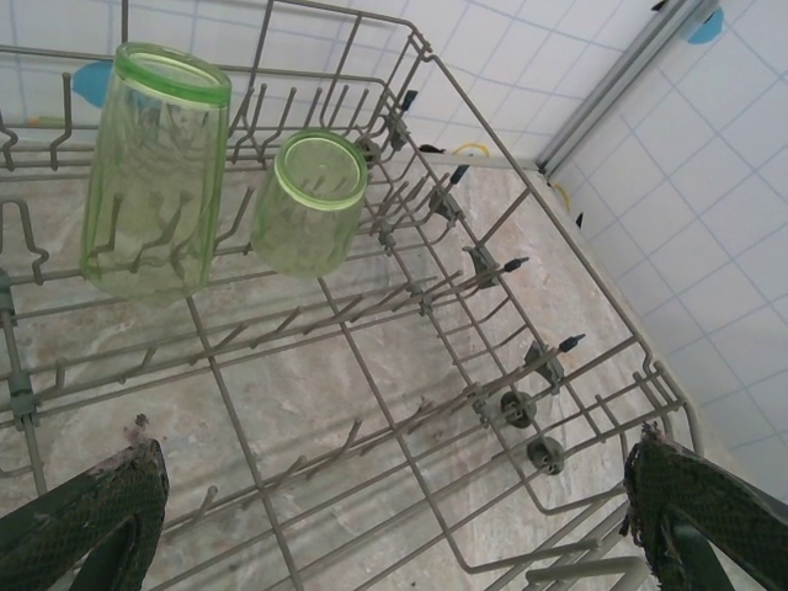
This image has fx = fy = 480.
In the end effector frame, what up/down move lines me up with the tumblers at (154, 172)? 11 mm up
What lateral offset do the fingertips have to make up to be aligned with the tumblers at (154, 172)? 136 mm to the left
How far does the arm still need to advance before the fingertips are even with the tumblers at (154, 172)? approximately 201 mm
